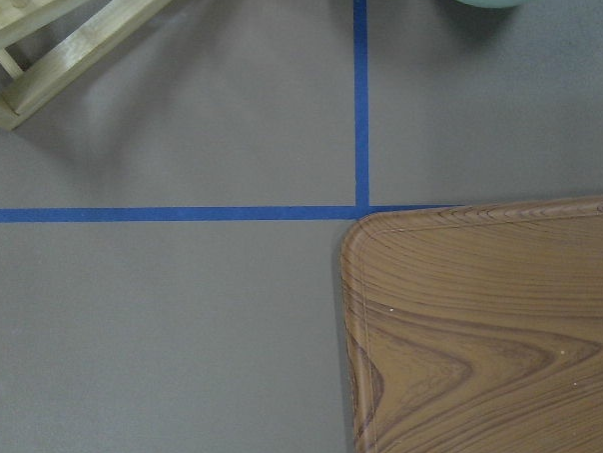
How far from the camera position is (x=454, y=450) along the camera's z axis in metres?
0.327

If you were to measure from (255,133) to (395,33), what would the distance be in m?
0.129

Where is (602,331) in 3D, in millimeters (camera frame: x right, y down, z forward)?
(218, 76, 332)

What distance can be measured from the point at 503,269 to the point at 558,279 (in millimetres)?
41

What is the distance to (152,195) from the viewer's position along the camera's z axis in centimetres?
34.1

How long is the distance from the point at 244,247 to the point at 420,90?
175 millimetres

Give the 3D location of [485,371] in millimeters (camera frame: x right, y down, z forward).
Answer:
(132, 104, 330)

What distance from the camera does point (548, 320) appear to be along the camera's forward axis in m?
0.332

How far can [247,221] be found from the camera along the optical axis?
1.120 ft

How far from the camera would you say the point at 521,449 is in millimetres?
328

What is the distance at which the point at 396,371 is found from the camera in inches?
12.93

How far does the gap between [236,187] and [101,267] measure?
11.4 cm

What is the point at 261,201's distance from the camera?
0.342 meters

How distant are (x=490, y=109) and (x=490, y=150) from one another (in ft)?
0.101

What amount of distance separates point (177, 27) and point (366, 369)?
11.22 inches

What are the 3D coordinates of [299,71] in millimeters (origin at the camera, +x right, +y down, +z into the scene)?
(-2, -115, 346)

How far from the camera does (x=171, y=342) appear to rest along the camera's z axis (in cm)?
33.7

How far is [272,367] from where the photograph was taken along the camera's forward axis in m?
0.337
